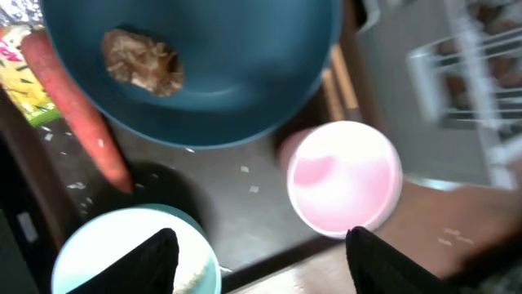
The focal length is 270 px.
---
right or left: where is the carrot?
left
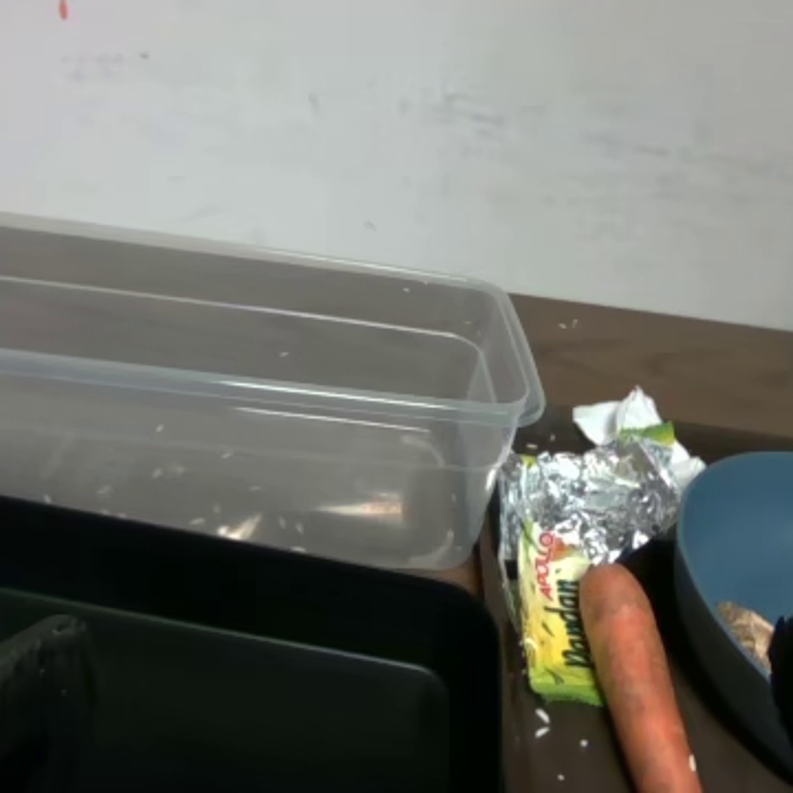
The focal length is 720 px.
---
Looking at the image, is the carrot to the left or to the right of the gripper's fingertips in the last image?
right
